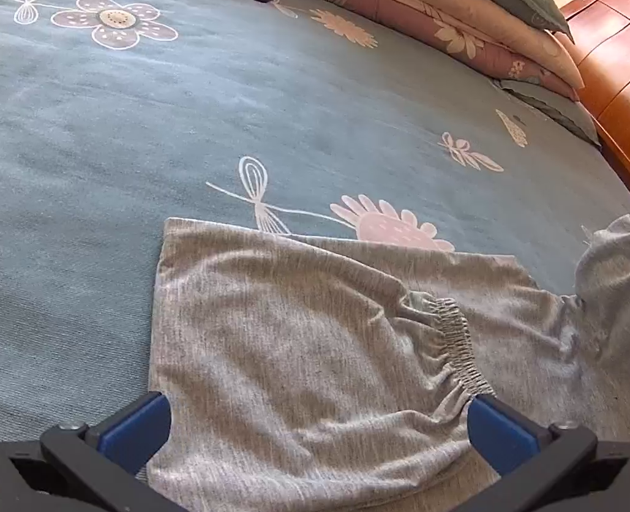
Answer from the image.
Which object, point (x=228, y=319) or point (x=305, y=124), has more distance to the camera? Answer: point (x=305, y=124)
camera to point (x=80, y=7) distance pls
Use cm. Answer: around 51 centimetres
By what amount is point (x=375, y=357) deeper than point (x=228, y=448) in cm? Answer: around 8 centimetres
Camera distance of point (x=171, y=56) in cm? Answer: around 50 centimetres
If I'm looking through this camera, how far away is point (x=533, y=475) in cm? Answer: around 7 centimetres
